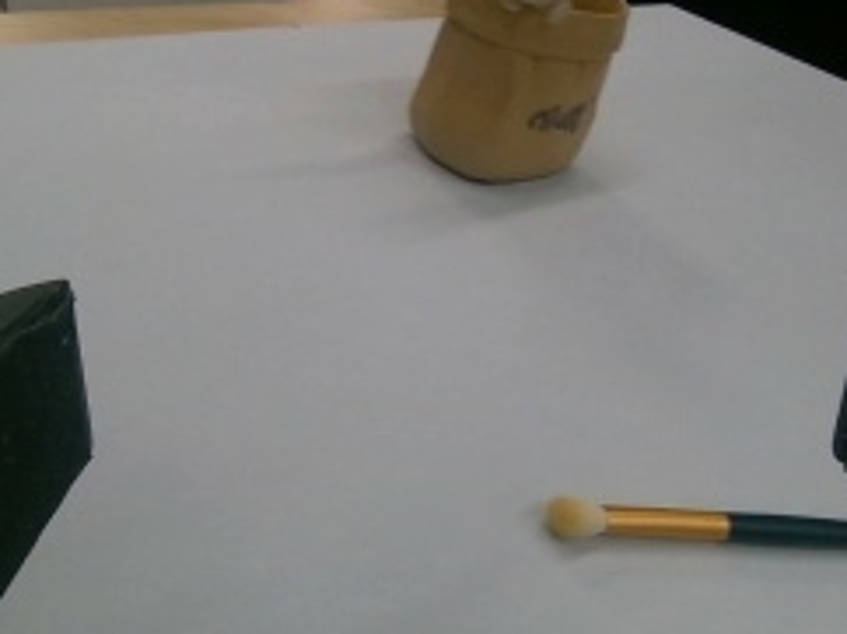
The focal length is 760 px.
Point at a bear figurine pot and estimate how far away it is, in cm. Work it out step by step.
Position in the image: (502, 110)
Edge pixels: (476, 181), (537, 13)
Span in the image = sqrt((537 - 476)^2 + (181 - 13)^2) = 179 px
Real span ≈ 7.2 cm
Depth = focal length * real span / span in the image = 760 * 7.2 / 179 = 30.6 cm
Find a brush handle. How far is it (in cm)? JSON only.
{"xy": [761, 530], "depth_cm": 19.8}
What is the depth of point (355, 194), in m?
0.31
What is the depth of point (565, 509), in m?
0.19
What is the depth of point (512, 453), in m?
0.21
